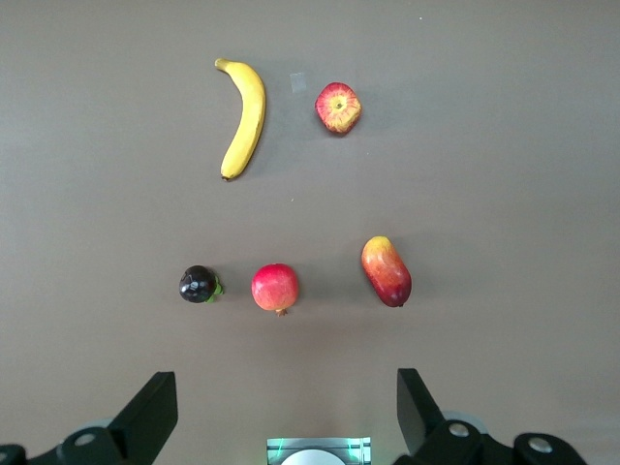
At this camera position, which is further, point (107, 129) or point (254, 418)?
point (254, 418)

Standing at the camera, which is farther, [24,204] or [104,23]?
[24,204]

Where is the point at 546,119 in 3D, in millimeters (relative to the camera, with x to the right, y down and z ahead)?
(378, -189, 601)

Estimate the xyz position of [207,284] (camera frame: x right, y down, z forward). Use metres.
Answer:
(-0.175, 0.079, 0.623)

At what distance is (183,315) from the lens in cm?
67.7

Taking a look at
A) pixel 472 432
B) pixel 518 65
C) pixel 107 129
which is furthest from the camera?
pixel 107 129

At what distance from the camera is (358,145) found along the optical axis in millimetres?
620

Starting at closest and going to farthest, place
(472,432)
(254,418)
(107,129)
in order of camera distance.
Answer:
(472,432), (107,129), (254,418)

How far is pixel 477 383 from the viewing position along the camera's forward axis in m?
0.676

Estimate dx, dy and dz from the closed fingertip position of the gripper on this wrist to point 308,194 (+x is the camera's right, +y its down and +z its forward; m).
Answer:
(0.003, -0.134, 0.471)

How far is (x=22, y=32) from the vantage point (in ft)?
2.004

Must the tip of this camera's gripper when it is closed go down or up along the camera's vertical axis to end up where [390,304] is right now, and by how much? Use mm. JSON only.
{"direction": "down", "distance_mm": 50}

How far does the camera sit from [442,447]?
98 mm

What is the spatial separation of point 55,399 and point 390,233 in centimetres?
70.6

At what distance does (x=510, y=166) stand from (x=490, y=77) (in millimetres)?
145

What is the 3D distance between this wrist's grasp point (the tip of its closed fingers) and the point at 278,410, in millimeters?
599

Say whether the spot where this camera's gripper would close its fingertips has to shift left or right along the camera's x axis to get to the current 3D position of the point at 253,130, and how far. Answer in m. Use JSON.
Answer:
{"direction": "left", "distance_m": 0.085}

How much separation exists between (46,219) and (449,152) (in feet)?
2.316

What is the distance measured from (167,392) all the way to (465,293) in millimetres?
602

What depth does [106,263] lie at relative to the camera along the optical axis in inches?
26.28

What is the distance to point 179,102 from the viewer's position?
0.620m

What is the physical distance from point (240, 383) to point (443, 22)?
2.312 feet

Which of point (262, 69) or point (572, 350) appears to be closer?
point (262, 69)

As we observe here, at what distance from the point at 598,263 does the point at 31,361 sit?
3.403 feet

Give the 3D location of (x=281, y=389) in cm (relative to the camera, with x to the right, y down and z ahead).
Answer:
(-5.8, 28.4, 69.3)

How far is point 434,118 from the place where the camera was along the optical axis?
608mm

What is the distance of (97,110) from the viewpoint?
0.626 metres
